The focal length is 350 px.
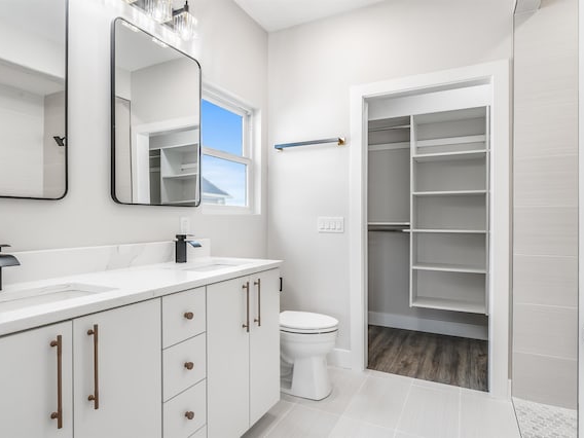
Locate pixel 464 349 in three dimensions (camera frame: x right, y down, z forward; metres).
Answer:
(1.50, 1.14, 3.08)

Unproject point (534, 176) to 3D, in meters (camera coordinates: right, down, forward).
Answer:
(1.43, -0.25, 2.09)

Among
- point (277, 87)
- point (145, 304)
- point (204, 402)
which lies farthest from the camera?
point (277, 87)

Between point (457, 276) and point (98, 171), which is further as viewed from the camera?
point (457, 276)

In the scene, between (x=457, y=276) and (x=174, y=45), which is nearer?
(x=174, y=45)

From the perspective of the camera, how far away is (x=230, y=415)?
5.24 feet

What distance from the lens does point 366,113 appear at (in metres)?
2.76

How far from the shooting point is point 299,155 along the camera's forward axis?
2884 mm

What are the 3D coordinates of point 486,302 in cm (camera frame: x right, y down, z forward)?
(154, 66, 278)

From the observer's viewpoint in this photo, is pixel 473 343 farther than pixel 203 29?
Yes

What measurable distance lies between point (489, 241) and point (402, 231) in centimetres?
111

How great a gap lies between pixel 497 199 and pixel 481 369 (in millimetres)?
1339

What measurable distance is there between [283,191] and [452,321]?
2097 millimetres

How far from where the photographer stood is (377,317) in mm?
3769

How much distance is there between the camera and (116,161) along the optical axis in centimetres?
168

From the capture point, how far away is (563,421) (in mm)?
1865

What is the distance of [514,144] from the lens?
7.14 feet

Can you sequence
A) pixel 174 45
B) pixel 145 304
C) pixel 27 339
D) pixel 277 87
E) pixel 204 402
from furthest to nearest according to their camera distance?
pixel 277 87 → pixel 174 45 → pixel 204 402 → pixel 145 304 → pixel 27 339

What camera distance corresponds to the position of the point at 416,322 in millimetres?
3586

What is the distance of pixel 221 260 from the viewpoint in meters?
2.12

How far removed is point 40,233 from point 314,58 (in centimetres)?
233

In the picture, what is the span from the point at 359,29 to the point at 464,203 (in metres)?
1.81

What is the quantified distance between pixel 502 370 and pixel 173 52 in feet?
9.17
